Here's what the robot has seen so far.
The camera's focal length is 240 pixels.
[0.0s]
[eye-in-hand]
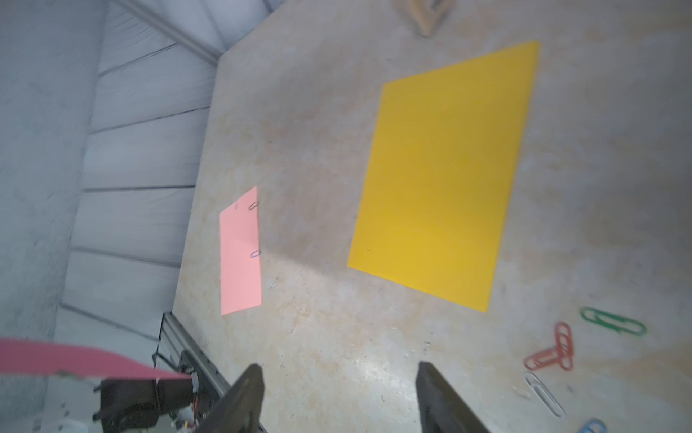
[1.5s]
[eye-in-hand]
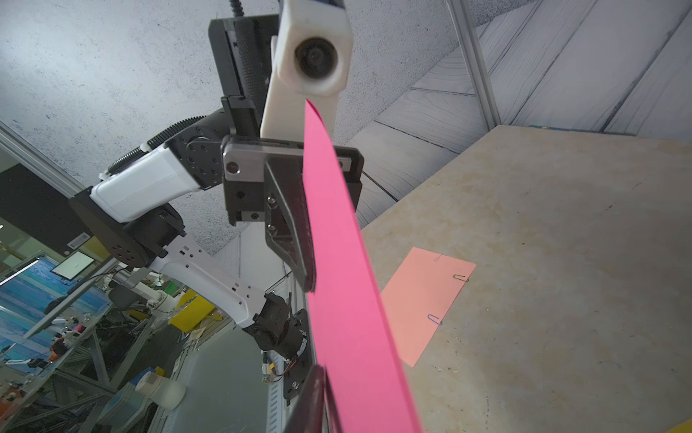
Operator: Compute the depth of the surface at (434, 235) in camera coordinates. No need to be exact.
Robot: 54 centimeters
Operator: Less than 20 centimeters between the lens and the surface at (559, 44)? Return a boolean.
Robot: False
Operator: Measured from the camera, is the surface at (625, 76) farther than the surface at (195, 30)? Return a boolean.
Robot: False
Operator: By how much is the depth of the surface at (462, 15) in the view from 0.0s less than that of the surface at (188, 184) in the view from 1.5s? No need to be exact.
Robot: 5 centimeters
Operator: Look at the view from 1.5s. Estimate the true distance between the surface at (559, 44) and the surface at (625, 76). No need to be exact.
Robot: 12 centimeters
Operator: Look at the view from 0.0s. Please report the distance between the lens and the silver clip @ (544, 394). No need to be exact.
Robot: 17 centimeters
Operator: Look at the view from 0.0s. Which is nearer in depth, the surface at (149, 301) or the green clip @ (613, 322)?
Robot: The green clip @ (613, 322)
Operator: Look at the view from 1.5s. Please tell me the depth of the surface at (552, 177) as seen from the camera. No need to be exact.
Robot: 46 centimeters
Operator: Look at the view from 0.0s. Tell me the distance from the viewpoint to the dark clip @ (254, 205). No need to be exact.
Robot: 45 centimeters
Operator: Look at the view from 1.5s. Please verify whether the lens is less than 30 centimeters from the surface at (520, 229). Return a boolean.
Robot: False
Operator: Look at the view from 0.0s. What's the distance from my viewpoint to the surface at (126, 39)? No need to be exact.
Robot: 57 centimeters
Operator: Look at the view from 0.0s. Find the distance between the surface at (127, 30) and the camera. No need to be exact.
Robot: 57 centimeters
